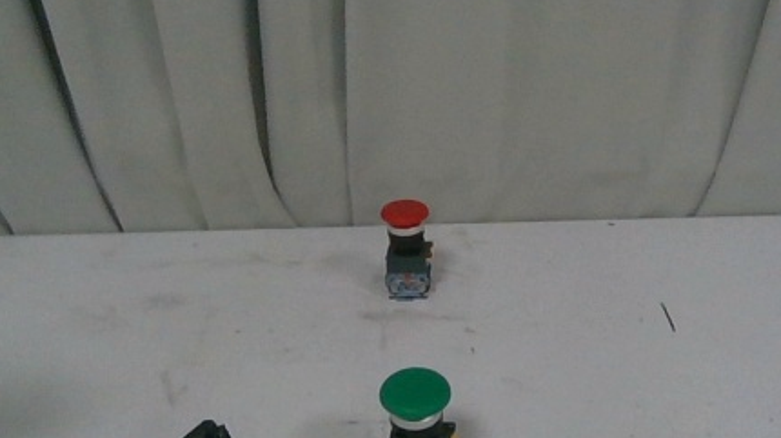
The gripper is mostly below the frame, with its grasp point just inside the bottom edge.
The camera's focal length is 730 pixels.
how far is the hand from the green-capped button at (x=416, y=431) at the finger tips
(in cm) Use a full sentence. The green-capped button at (x=416, y=431) lies roughly 29.7 centimetres from the fingertips.
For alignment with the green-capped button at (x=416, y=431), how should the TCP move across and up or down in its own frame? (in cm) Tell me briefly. It's 1.8 centimetres left and 20.4 centimetres down.
